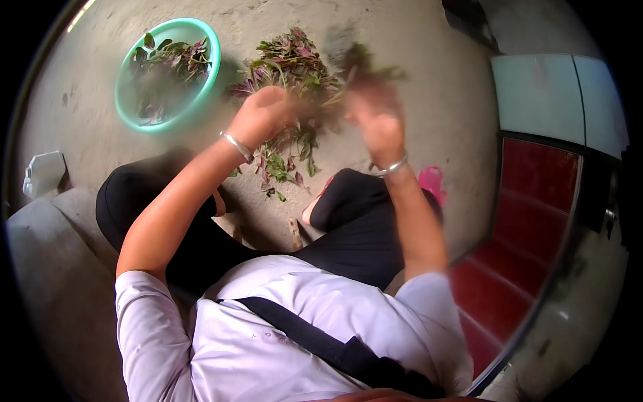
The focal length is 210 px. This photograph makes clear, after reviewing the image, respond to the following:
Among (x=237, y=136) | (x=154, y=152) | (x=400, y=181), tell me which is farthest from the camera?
(x=154, y=152)

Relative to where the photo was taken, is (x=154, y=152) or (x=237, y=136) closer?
(x=237, y=136)

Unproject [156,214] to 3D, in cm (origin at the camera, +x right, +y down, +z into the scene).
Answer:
(-18.3, 1.7, 17.6)

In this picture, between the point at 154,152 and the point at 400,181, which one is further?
the point at 154,152

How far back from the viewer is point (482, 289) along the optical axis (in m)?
0.78

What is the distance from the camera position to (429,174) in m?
0.83

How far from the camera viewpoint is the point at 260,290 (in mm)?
235

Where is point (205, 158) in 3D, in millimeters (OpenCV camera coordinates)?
(-131, -46, 208)

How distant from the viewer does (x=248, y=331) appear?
151 millimetres

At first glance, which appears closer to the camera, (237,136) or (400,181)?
(237,136)

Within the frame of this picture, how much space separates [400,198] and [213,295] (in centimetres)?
32.6

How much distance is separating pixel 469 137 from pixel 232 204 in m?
1.22

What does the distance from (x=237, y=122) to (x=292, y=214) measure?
506 mm

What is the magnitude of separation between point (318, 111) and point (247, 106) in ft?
1.43

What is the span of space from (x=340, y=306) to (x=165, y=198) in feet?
0.75

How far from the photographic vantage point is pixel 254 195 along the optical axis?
647 millimetres

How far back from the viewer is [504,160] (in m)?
1.04

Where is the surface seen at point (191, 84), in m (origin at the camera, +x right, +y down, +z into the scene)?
(-0.369, -0.330, 0.438)

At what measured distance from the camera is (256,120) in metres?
0.22

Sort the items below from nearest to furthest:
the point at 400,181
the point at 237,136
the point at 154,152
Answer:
the point at 237,136, the point at 400,181, the point at 154,152

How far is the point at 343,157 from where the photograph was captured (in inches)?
28.37

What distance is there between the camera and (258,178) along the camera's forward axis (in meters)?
0.63

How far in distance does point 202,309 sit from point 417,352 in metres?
0.24
